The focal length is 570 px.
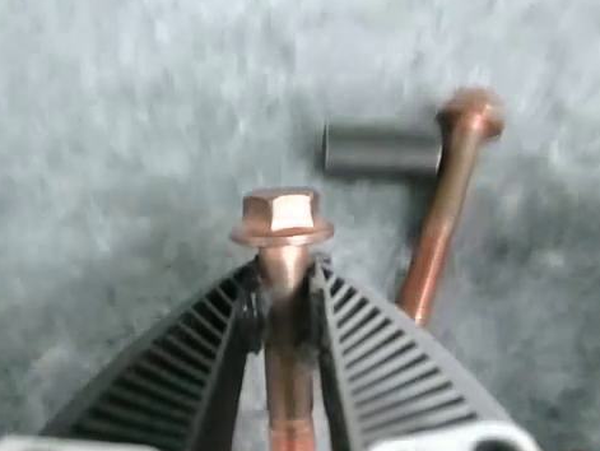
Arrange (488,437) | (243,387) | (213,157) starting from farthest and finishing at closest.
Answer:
(213,157) → (243,387) → (488,437)

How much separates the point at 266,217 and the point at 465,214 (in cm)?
8.2

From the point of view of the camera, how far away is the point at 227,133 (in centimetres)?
18.6

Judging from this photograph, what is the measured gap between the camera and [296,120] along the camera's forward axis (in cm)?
18.9

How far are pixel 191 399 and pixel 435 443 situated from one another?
0.038m

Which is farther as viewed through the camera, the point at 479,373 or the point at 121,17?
the point at 121,17

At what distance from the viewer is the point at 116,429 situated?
83 mm

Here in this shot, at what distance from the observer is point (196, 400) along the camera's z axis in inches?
3.60

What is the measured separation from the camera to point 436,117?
18.5 centimetres

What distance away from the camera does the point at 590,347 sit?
0.166 m

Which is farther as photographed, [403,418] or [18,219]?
[18,219]

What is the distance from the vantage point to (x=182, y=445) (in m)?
0.082

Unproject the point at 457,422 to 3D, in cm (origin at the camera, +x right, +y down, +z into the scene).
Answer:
(2.2, 2.7, 8.1)

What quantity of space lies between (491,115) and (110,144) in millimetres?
120

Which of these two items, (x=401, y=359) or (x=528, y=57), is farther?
(x=528, y=57)

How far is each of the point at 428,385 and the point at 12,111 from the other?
16.3cm

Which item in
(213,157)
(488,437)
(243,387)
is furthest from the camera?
(213,157)

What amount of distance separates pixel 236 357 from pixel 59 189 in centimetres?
10.0

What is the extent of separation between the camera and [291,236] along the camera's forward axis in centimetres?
11.9

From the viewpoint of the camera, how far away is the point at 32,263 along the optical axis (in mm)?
169

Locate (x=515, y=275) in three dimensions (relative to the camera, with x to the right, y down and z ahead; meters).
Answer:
(0.064, 0.015, 0.172)

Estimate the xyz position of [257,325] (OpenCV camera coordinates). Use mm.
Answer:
(-9, 21, 120)

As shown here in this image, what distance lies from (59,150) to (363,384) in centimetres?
13.6
